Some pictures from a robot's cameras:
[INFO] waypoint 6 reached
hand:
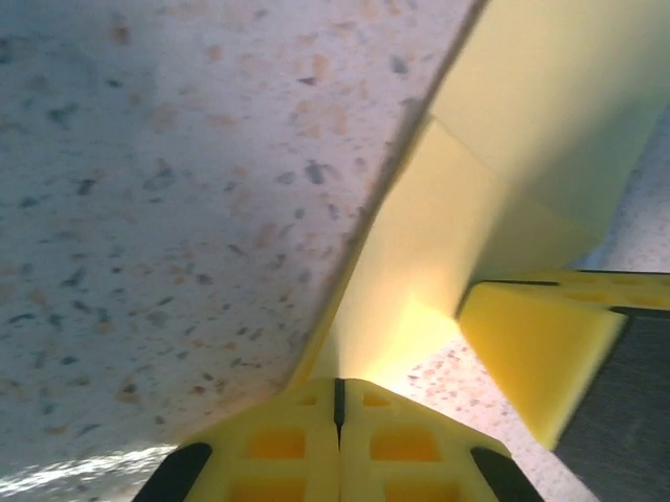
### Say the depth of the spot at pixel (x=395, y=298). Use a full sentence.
The image puts the spot at pixel (x=395, y=298) at a depth of 10.1cm.

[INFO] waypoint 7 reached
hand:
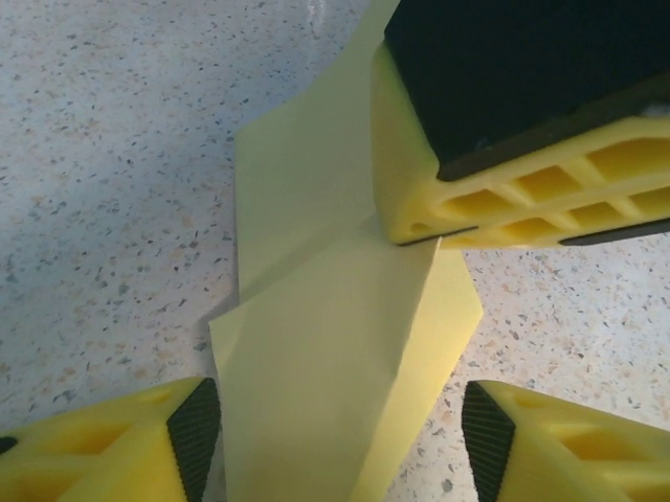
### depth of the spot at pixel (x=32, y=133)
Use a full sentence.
The spot at pixel (x=32, y=133) has a depth from the camera of 17.0cm.

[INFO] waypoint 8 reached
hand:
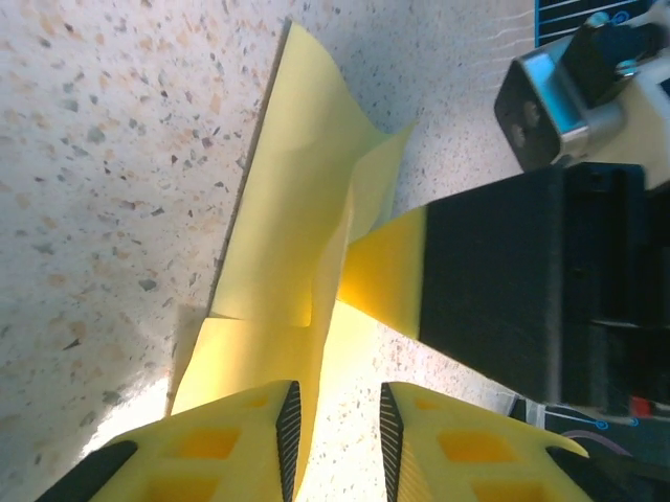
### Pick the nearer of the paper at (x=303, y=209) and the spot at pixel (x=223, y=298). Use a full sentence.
Between the paper at (x=303, y=209) and the spot at pixel (x=223, y=298), the lens is nearest to the spot at pixel (x=223, y=298).

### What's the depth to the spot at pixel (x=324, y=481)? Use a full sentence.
From the viewpoint of this photo, the spot at pixel (x=324, y=481) is 16.2cm away.

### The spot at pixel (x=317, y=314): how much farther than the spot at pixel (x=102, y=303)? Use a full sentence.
Depth-wise, the spot at pixel (x=317, y=314) exceeds the spot at pixel (x=102, y=303) by 5.3cm.

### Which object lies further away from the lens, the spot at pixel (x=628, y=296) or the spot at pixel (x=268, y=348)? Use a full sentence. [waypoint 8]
From the camera's viewpoint, the farther of the spot at pixel (x=628, y=296) and the spot at pixel (x=268, y=348) is the spot at pixel (x=268, y=348).

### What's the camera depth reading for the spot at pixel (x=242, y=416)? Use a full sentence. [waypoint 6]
The spot at pixel (x=242, y=416) sits 7.2cm from the camera.

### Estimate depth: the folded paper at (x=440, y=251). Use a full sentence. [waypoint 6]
Seen from the camera, the folded paper at (x=440, y=251) lies at a depth of 10.4cm.

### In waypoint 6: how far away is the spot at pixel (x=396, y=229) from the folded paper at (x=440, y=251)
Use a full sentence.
distance from the folded paper at (x=440, y=251) to the spot at pixel (x=396, y=229) is roughly 1.8cm

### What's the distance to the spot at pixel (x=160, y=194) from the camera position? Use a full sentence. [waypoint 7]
Measured from the camera, the spot at pixel (x=160, y=194) is 16.5cm away.

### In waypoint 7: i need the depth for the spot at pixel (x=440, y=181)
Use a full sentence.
Along the camera's viewing axis, the spot at pixel (x=440, y=181) is 6.4cm out.

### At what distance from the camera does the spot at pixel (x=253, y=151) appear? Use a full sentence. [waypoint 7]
From the look of it, the spot at pixel (x=253, y=151) is 18.3cm from the camera.

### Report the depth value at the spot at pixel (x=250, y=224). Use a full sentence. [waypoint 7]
The camera sees the spot at pixel (x=250, y=224) at a depth of 16.3cm.

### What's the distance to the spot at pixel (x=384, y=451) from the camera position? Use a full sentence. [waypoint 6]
The spot at pixel (x=384, y=451) has a depth from the camera of 7.1cm.

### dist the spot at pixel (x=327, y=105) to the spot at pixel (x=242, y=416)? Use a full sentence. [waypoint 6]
Between the spot at pixel (x=327, y=105) and the spot at pixel (x=242, y=416), the distance is 5.8cm.

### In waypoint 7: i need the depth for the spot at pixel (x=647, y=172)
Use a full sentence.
The distance between the camera and the spot at pixel (x=647, y=172) comes out to 5.7cm.

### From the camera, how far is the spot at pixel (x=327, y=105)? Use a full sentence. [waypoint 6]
Seen from the camera, the spot at pixel (x=327, y=105) lies at a depth of 7.3cm.

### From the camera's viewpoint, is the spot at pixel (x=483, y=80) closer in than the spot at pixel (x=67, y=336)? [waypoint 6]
no

